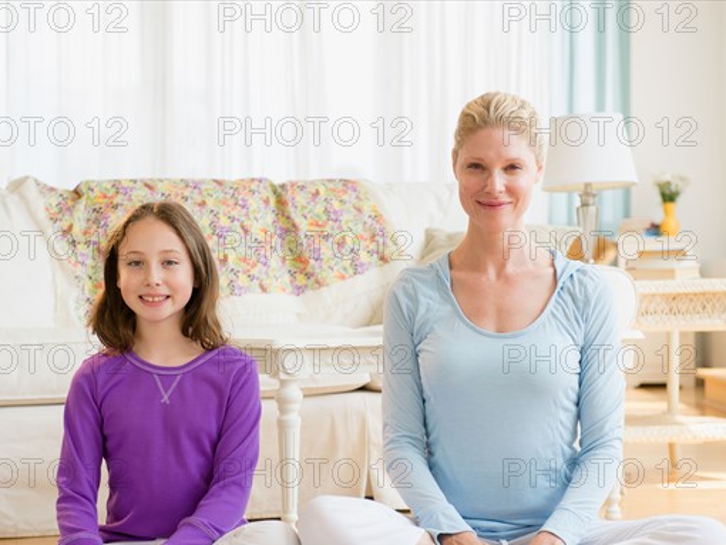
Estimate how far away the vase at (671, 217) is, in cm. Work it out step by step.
Opposite edges: (669, 201), (669, 237)
Real size ≈ 16.7 cm
Size in the image = 237 - 201 = 36 px
Focal length ≈ 1200 px
Depth = focal length × real size / size in the image = 1200 × 16.7 / 36 = 556.7 cm
